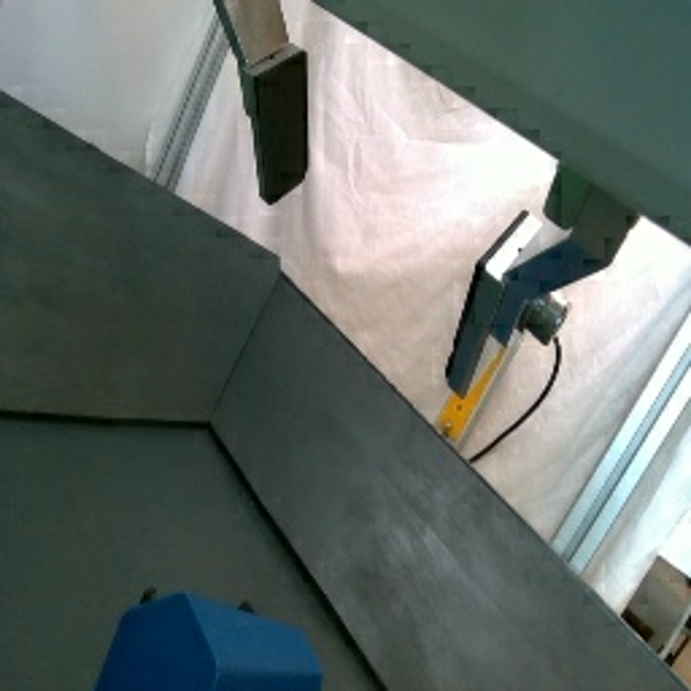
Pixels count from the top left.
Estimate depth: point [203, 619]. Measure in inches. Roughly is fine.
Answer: Depth: 6 inches.
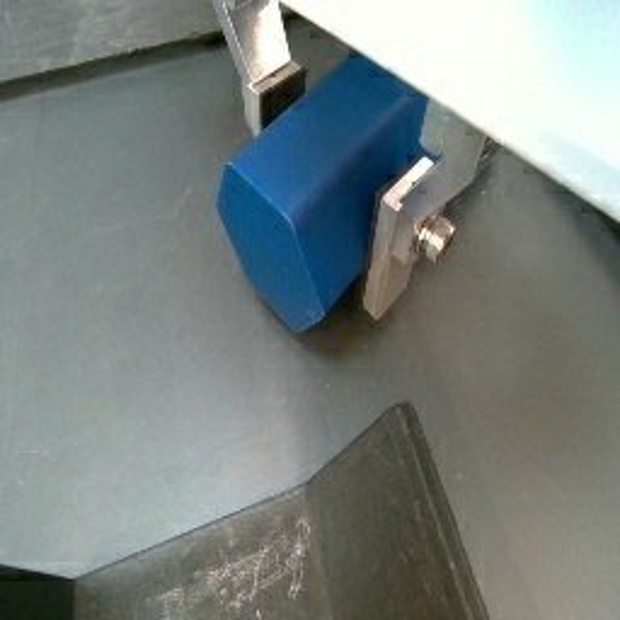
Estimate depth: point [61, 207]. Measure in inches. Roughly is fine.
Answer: Depth: 7 inches.
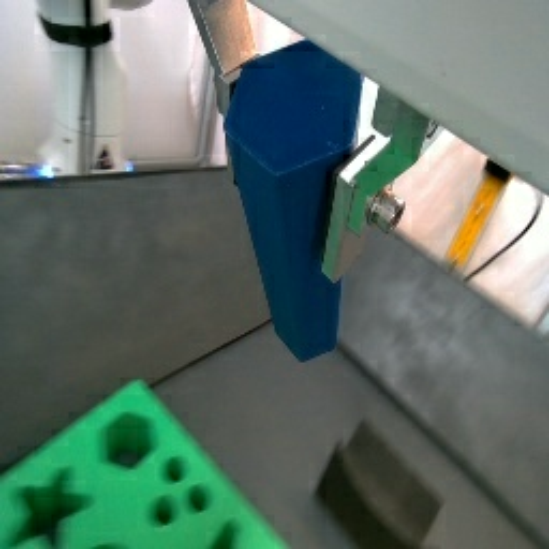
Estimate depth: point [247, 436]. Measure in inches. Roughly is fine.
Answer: Depth: 17 inches.
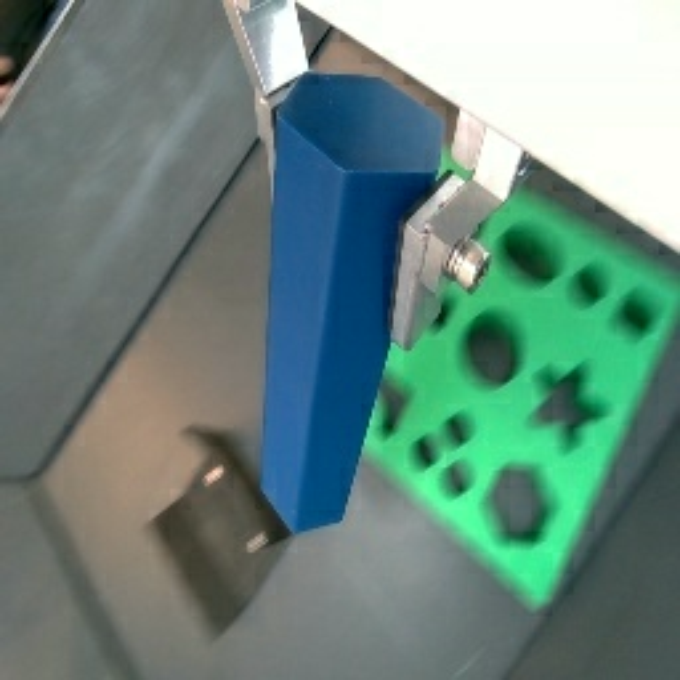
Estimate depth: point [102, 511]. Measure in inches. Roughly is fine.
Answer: Depth: 20 inches.
